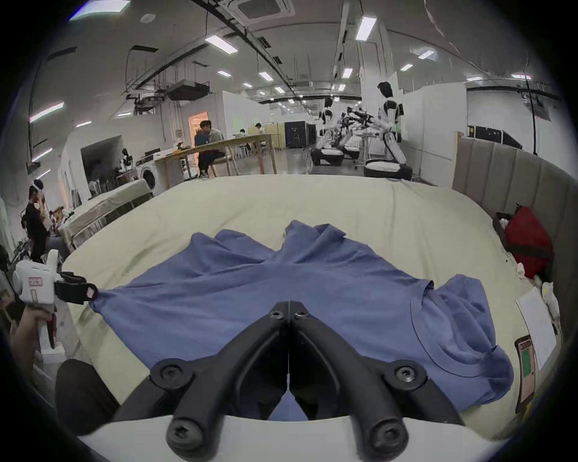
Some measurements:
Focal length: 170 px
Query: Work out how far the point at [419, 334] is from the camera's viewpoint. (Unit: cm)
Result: 16.5 cm
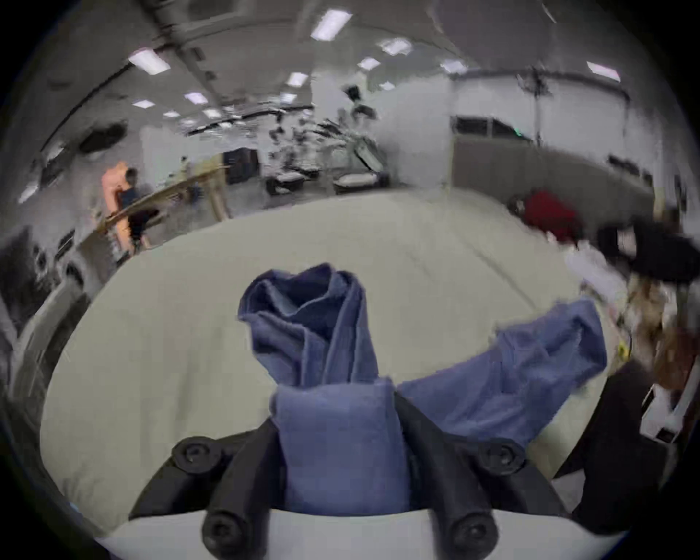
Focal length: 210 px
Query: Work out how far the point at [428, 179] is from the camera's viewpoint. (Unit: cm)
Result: 260.2 cm
